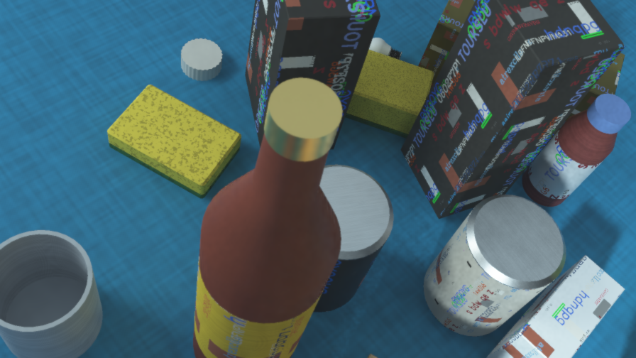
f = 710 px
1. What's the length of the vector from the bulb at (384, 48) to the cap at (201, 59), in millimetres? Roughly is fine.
179
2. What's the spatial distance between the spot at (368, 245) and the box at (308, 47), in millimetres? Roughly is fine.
149
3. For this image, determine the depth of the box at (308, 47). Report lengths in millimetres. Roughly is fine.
509
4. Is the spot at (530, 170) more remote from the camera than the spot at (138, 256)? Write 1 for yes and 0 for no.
1
